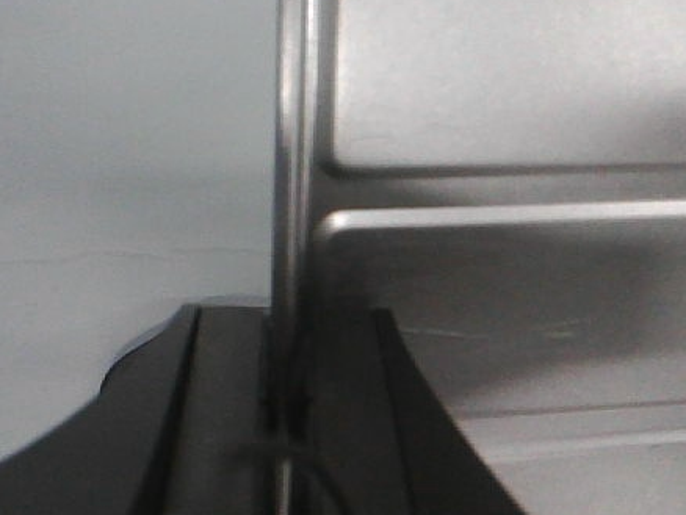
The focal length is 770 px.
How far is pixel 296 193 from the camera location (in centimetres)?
11.3

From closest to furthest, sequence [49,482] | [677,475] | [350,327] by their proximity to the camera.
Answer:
[49,482]
[350,327]
[677,475]

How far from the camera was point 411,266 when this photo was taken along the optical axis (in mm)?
121

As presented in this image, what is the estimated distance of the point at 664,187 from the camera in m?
0.131

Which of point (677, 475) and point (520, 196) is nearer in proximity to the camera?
point (520, 196)

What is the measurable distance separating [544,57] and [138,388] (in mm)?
78

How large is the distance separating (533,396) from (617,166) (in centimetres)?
4.2

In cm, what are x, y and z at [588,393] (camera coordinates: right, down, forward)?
(4.2, 2.4, 14.3)

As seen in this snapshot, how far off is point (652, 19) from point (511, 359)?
2.31 inches

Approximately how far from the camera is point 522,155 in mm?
126

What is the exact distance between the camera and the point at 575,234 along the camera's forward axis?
12.8 cm

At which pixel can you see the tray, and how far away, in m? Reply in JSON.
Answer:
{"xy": [539, 60], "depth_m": 0.121}

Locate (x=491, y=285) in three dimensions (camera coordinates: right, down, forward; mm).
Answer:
(23, 4, 128)

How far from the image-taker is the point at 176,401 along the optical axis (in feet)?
0.291

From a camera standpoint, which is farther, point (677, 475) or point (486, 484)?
point (677, 475)

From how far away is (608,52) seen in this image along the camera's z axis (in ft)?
0.404

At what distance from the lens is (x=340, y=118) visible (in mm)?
116

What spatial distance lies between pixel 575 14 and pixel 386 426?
0.240 feet
